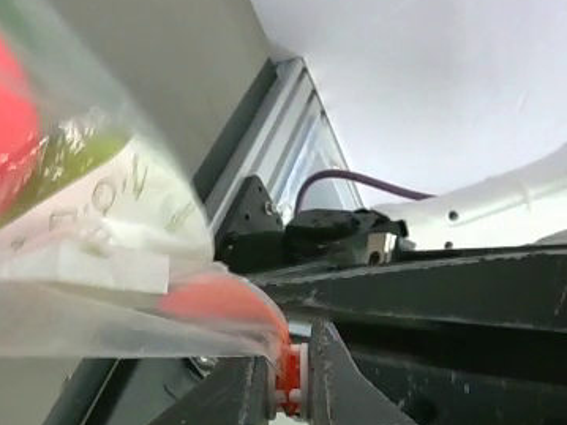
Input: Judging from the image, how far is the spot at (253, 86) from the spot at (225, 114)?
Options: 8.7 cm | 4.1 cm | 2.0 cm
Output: 8.7 cm
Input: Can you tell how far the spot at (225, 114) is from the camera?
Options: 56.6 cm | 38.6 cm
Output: 56.6 cm
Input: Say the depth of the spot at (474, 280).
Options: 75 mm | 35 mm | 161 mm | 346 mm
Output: 161 mm
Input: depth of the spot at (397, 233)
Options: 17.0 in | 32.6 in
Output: 17.0 in
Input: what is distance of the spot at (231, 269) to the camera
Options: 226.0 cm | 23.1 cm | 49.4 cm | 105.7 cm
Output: 49.4 cm
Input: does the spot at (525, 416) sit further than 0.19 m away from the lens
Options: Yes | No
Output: No
